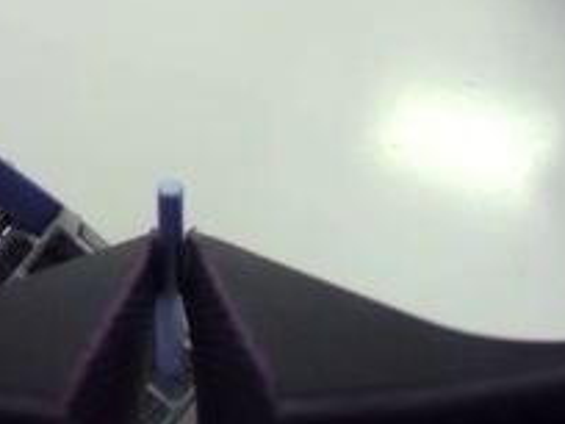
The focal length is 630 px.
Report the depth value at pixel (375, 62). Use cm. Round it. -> about 31 cm
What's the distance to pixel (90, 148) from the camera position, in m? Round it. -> about 0.32 m
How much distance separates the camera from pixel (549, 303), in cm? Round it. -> about 25 cm
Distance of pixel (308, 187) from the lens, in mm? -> about 290 mm
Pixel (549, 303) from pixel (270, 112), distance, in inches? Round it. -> about 6 in
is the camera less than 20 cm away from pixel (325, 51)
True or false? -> false
